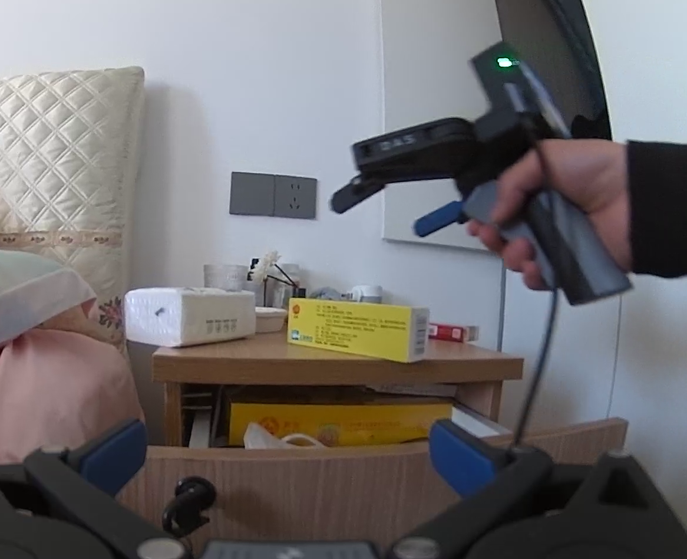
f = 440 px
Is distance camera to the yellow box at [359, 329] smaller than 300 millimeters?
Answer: no
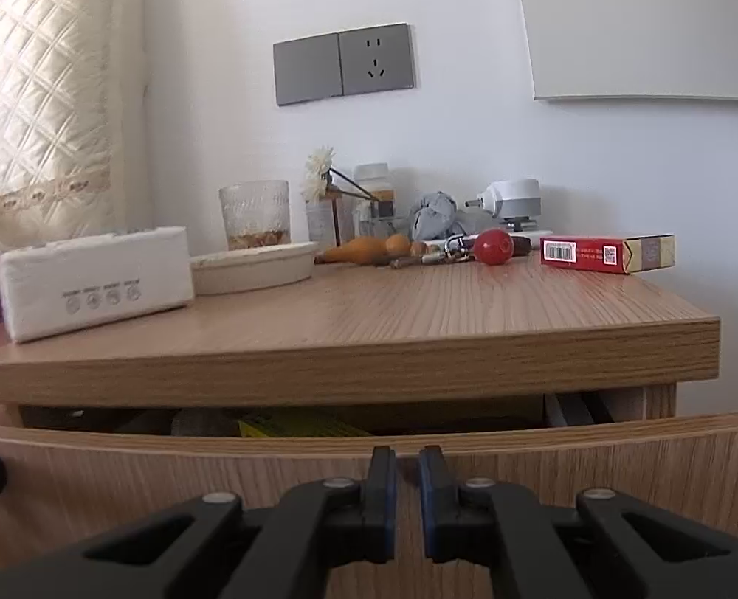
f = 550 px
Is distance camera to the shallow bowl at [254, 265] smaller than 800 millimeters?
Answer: yes
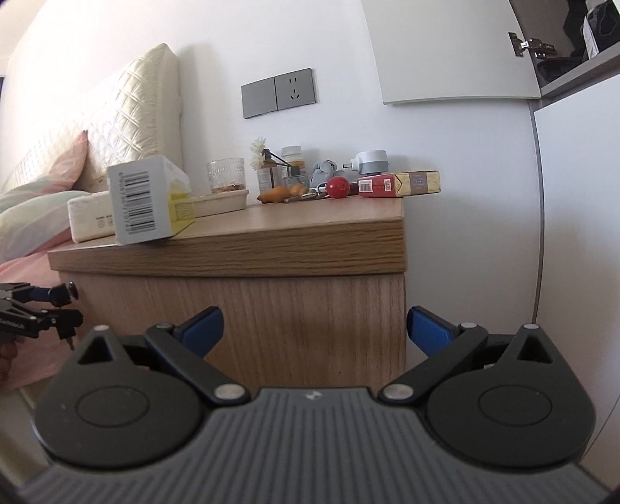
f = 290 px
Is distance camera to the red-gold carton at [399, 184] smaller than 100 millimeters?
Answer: no
